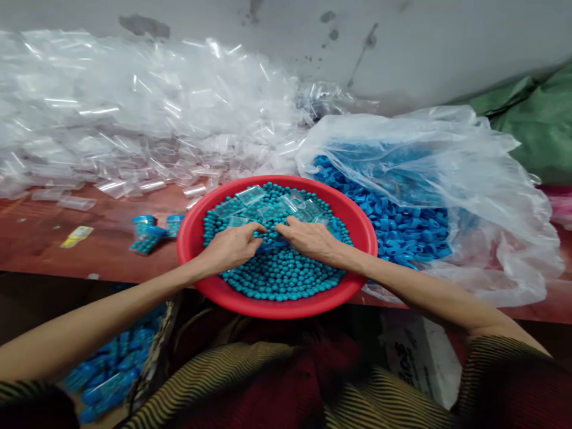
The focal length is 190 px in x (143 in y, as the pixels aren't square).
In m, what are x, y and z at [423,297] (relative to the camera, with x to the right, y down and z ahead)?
(0.166, 0.132, 0.222)

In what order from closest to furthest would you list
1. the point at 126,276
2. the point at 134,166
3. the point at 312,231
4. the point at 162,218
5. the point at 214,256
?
the point at 214,256 → the point at 312,231 → the point at 126,276 → the point at 162,218 → the point at 134,166

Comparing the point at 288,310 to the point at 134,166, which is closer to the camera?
the point at 288,310

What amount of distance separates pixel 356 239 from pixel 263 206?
0.669 feet

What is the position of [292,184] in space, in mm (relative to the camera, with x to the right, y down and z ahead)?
(15, -85, 403)

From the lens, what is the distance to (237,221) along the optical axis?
370mm

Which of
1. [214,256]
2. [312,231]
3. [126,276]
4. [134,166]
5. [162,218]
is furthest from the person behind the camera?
[134,166]

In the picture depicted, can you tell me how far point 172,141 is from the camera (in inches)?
20.10

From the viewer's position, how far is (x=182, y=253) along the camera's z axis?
0.28 meters

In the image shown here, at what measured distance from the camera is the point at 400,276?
0.24 m

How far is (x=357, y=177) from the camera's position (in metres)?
0.44

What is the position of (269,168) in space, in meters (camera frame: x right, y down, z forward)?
(-0.041, -0.151, 0.469)

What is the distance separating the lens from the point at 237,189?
0.37 metres

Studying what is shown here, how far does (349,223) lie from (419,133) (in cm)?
30.8

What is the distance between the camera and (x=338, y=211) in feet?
1.31

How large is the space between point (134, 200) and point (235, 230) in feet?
1.14

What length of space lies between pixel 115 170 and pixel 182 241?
1.101 feet

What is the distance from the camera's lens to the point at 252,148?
19.47 inches

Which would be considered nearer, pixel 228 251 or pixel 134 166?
pixel 228 251

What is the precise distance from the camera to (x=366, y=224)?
352 mm

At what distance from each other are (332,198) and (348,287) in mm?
224

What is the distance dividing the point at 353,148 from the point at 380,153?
8.2 centimetres

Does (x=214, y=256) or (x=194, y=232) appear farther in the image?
(x=194, y=232)
